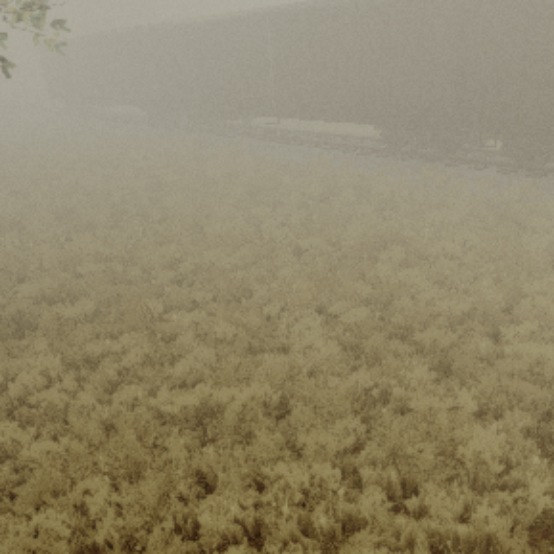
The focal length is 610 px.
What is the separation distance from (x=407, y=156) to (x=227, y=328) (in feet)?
47.4

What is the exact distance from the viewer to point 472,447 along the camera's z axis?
6.58 meters

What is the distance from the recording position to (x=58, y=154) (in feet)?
105

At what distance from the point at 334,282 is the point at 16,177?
63.9 feet

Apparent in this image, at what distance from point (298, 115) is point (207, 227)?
1074cm

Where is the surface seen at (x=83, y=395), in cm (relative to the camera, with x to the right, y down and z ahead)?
(-280, 175, 874)

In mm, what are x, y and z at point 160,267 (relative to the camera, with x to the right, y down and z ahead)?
(-2661, -108, 14366)

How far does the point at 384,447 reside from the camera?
7.03 meters

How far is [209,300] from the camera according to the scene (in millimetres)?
12861

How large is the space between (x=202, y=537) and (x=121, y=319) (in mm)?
6448

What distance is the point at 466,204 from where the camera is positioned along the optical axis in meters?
17.0

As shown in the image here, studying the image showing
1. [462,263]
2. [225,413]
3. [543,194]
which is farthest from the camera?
[543,194]

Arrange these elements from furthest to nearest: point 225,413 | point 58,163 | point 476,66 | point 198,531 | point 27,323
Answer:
point 58,163, point 476,66, point 27,323, point 225,413, point 198,531

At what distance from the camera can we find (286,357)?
31.2 feet

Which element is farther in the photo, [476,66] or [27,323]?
[476,66]

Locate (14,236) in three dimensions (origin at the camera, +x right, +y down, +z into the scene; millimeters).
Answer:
(-7221, -950, 17593)

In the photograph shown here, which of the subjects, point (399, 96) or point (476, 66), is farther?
point (399, 96)

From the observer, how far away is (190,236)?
1634cm

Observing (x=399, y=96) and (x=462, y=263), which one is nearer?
(x=462, y=263)

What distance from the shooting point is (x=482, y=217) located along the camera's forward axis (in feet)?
53.2
